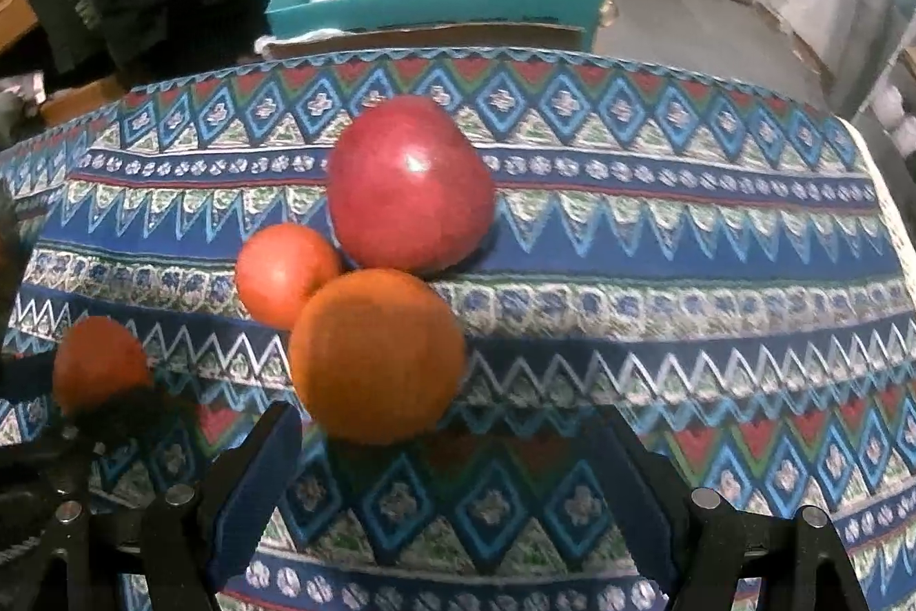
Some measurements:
How wide must the gripper open to fit around the large bright orange seen at [377, 358]?
0.060 meters
How far is the red fruit seen at [285, 261] from me, looking through this camera?
0.154 meters
Checking: how far is the large bright orange seen at [377, 358] from my camera right now?
0.128 meters
For this image, determine the depth of the red apple seen at [408, 189].
0.139 meters
